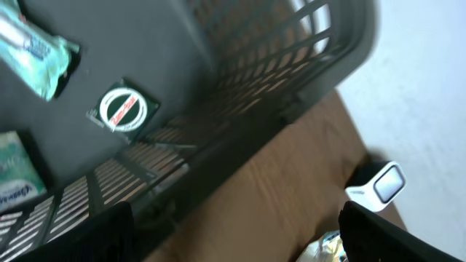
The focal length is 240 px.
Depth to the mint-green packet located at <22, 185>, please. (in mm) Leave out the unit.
244

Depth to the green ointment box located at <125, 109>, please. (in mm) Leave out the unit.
304

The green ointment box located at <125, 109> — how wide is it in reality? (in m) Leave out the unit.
0.063

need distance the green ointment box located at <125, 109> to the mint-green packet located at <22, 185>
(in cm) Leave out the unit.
13.1

